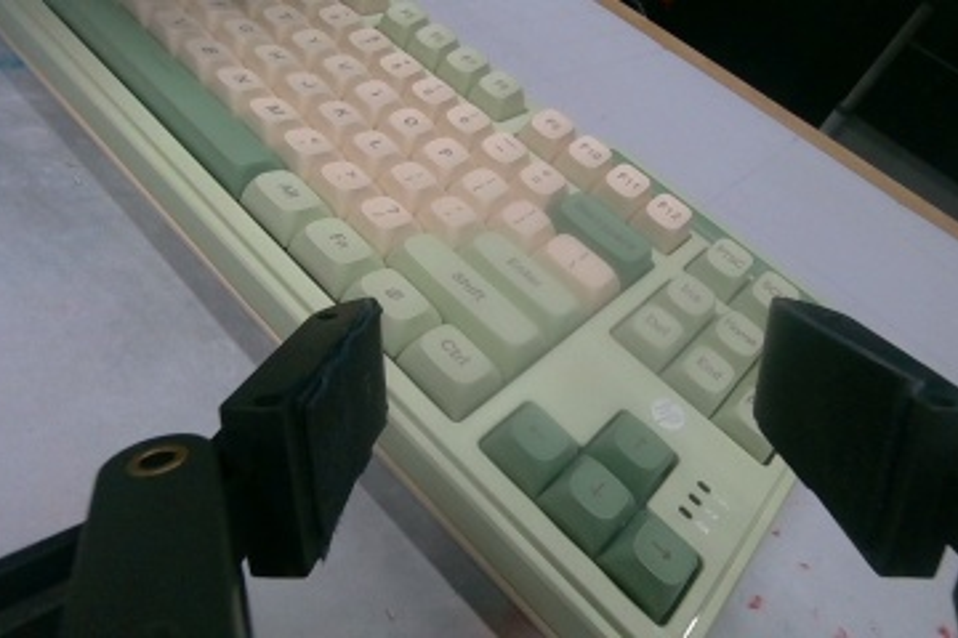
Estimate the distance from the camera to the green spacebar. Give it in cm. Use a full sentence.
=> The estimated depth of the green spacebar from the camera is 17.2 centimetres.
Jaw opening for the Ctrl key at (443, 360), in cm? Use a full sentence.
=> The true width of the Ctrl key at (443, 360) is 2.2 centimetres.
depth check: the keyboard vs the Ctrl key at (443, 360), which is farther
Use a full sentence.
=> In terms of distance to the camera, between the keyboard and the Ctrl key at (443, 360) the larger belongs to the keyboard.
